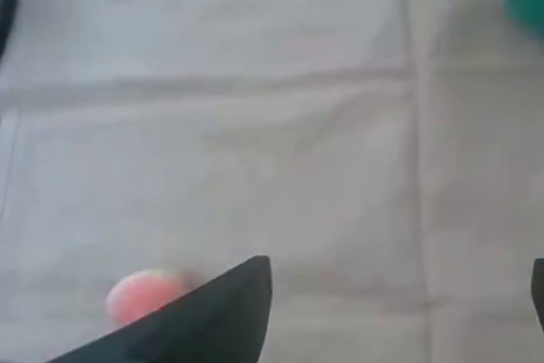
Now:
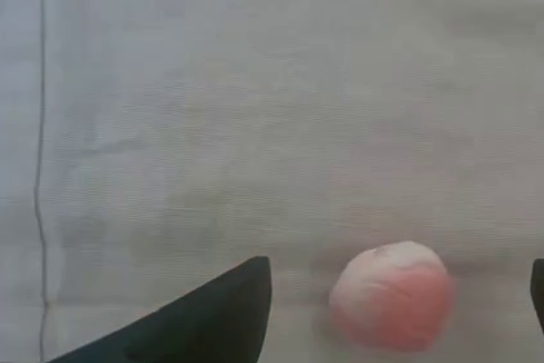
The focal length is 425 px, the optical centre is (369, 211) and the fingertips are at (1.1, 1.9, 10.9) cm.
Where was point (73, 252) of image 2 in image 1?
[5, 290]
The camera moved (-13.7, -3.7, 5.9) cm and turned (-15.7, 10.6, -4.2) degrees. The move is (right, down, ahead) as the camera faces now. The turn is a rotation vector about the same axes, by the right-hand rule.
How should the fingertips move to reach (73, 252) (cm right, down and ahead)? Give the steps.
Match in image 1: (5, 290)
Lens distortion: small
With the camera's turn undone = (5, 290) rotated by (15.7, -10.6, 4.2) degrees = (-158, 141)
Disparity in x = -158 - 73 = -231 px
Pixels from centre = -158 - 369 = -527 px
Depth = (focal length × move right - pixels from centre × move ahead) / disparity = (425 × (-13.7) - (-527) × 5.9) / (-231) = (-5822.5 - (-3109.3)) / (-231) = -2713.2 / (-231) = 11.7 cm
Right of the camera ≈ -8.3 cm
Down from the camera ≈ 1.1 cm
Offset = (right, down, depth) - fingertips = (-8.3, 1.1, 11.7) - (1.1, 1.9, 10.9) = (-9.4, -0.8, 0.8) cm
Would the fingertips close on that exact spot? no
